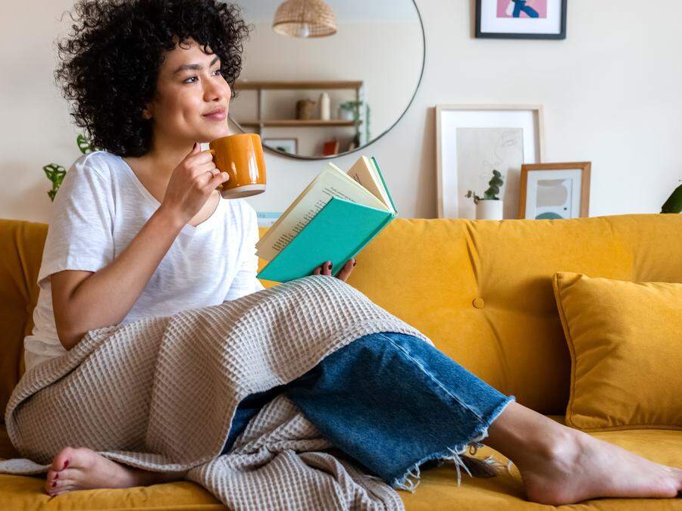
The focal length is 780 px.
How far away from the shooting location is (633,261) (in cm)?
181

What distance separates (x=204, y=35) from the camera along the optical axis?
5.18 feet

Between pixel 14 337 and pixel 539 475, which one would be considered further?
pixel 14 337

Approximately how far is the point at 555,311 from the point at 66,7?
170 cm

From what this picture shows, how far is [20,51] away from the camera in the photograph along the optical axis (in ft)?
7.75

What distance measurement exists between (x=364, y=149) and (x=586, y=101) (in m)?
0.72

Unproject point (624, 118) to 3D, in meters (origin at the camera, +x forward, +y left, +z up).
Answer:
(2.47, -0.89, 0.43)

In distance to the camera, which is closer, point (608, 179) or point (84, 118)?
point (84, 118)

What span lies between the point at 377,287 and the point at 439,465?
0.55m

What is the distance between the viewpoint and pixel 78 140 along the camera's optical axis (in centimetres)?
227

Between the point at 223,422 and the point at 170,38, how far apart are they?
32.1 inches

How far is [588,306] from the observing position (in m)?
1.63

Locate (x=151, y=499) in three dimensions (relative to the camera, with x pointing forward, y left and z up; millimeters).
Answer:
(1085, 265, -342)

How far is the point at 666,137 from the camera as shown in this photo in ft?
8.12

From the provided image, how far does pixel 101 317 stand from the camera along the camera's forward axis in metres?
1.30

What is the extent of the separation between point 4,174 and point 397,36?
128 cm

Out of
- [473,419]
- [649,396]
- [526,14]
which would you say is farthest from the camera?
[526,14]

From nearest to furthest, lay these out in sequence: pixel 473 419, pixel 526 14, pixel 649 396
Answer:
1. pixel 473 419
2. pixel 649 396
3. pixel 526 14

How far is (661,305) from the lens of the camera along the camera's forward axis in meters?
1.61

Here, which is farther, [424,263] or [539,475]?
[424,263]

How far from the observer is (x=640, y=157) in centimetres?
247

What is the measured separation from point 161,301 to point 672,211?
1.42m

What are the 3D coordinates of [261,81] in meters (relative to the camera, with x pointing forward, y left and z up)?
(2.35, 0.24, 0.53)
